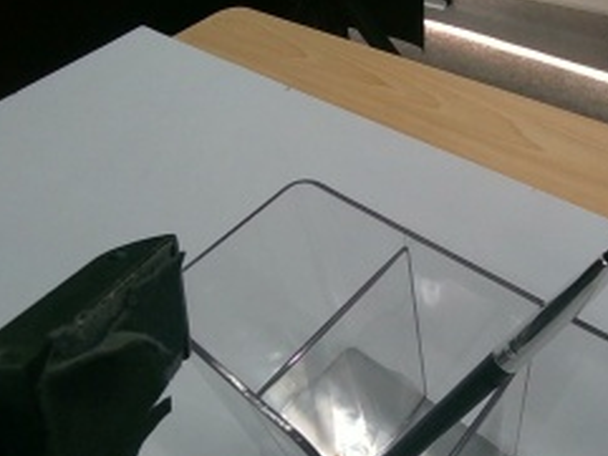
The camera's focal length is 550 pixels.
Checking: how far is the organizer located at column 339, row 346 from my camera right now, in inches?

6.0

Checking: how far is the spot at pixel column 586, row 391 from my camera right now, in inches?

5.2

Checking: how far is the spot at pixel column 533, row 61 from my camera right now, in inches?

58.9

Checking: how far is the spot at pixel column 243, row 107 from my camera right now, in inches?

15.9

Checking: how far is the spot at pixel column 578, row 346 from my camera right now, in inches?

4.8

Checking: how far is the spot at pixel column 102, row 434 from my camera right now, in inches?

2.8

